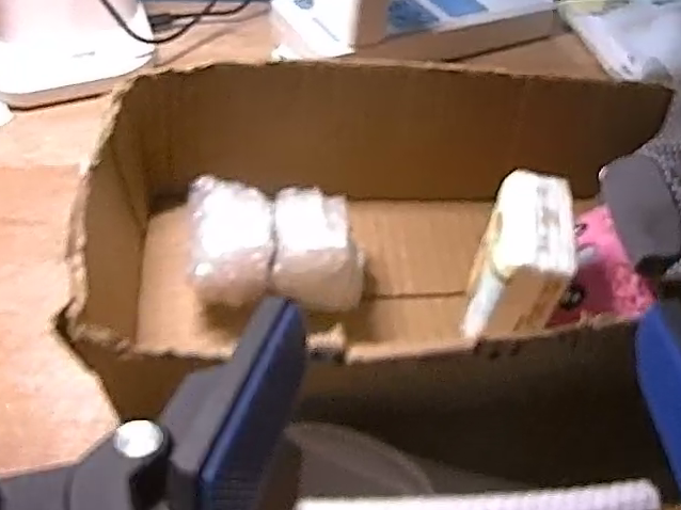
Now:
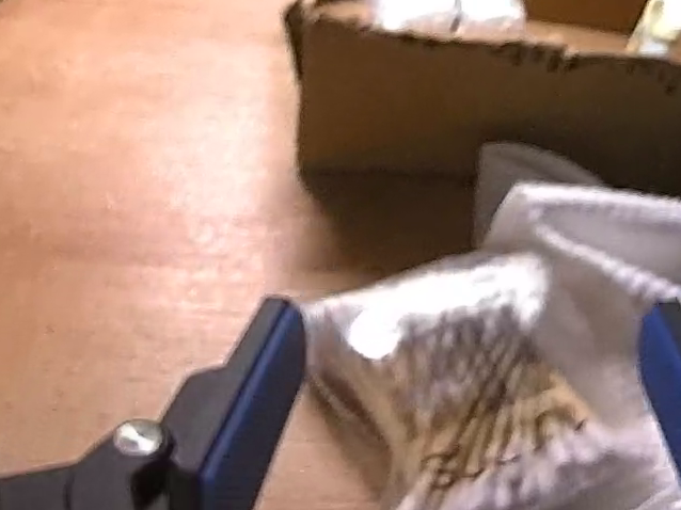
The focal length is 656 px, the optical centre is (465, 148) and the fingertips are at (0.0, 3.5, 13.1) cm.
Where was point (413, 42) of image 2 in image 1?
[178, 357]
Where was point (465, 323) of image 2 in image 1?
out of view
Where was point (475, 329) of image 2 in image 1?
out of view
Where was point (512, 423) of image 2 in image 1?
out of view
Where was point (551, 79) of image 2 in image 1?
[342, 370]
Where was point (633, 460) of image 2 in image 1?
out of view
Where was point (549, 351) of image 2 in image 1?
out of view
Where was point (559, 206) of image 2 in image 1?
out of view
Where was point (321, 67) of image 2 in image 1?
[102, 367]
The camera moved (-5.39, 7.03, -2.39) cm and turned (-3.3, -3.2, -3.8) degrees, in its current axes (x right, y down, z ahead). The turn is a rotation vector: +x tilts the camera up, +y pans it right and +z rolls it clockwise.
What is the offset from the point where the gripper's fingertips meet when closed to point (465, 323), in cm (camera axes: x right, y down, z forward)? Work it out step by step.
Same point in image 1: out of view, so can't triangulate
Estimated depth ~ 15.4 cm
Right of the camera = (x - centre x) * depth / focal length = (465 - 465) * 15.4 / 656 = 0.0 cm
Down from the camera = (y - centre y) * depth / focal length = (323 - 148) * 15.4 / 656 = 4.1 cm
Offset = (right, down, depth) - fingertips = (0.0, 4.1, 15.4) - (0.0, 3.5, 13.1) = (0.0, 0.6, 2.3) cm
Between the fingers? no
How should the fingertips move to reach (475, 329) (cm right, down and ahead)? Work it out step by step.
Same point in image 1: out of view, so can't triangulate
Estimated depth ~ 15.3 cm
Right of the camera = (x - centre x) * depth / focal length = (475 - 465) * 15.3 / 656 = 0.2 cm
Down from the camera = (y - centre y) * depth / focal length = (329 - 148) * 15.3 / 656 = 4.2 cm
Offset = (right, down, depth) - fingertips = (0.2, 4.2, 15.3) - (0.0, 3.5, 13.1) = (0.2, 0.7, 2.2) cm
Between the fingers? no
